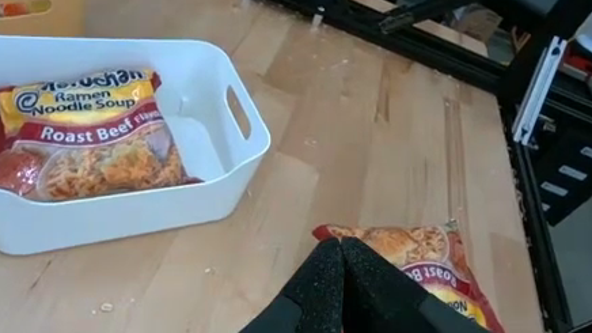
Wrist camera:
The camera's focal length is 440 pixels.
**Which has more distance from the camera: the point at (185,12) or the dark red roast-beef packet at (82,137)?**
Ranking the dark red roast-beef packet at (82,137) and the point at (185,12) by depth, the farther comes out as the point at (185,12).

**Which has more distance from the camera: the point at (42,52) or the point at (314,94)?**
Ranking the point at (314,94) and the point at (42,52) by depth, the farther comes out as the point at (314,94).

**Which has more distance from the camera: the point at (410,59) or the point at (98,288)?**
Ranking the point at (98,288) and the point at (410,59) by depth, the farther comes out as the point at (410,59).

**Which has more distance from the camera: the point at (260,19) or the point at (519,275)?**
Ranking the point at (519,275) and the point at (260,19) by depth, the farther comes out as the point at (260,19).

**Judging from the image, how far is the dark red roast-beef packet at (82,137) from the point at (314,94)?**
The segment joining the dark red roast-beef packet at (82,137) and the point at (314,94) has a length of 0.290 meters.

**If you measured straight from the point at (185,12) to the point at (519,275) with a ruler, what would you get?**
The point at (519,275) lies at a distance from the point at (185,12) of about 0.488 meters.

